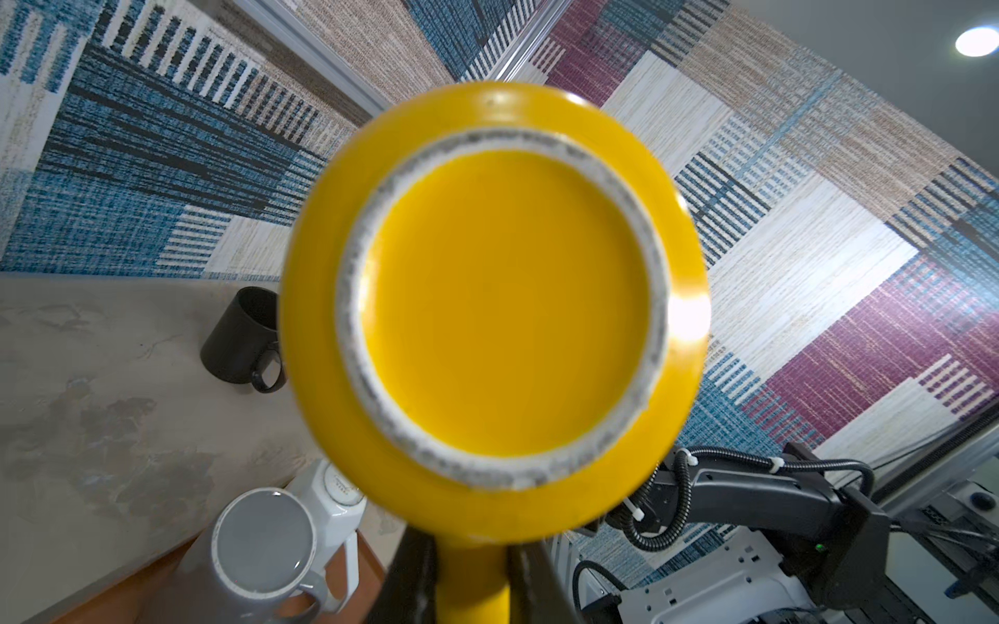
Query: Starting at the black mug at pixel (x=241, y=345) in the picture, which direction, right or left, leads horizontally to the yellow mug at pixel (x=494, y=317)?
Result: right
Query: Which is horizontally closer to the image's right edge, the yellow mug at pixel (x=494, y=317) or the black mug at pixel (x=241, y=345)?
Result: the yellow mug
Query: If the black mug at pixel (x=241, y=345) and the yellow mug at pixel (x=494, y=317) swapped places, would the black mug at pixel (x=241, y=345) end up farther from the camera than it is now?
Result: no
Query: From the point of view of a person staring straight into this camera, is the grey mug at pixel (x=244, y=564) toward their left or right?
Result: right
Query: If the image is revealed gradually from the bottom up, which of the grey mug at pixel (x=244, y=564) or the black mug at pixel (x=241, y=345) appears last?
Result: the black mug
Query: After the wrist spins the camera 180 degrees about its viewing axis, where does the grey mug at pixel (x=244, y=564) appear, right or left?
Result: right
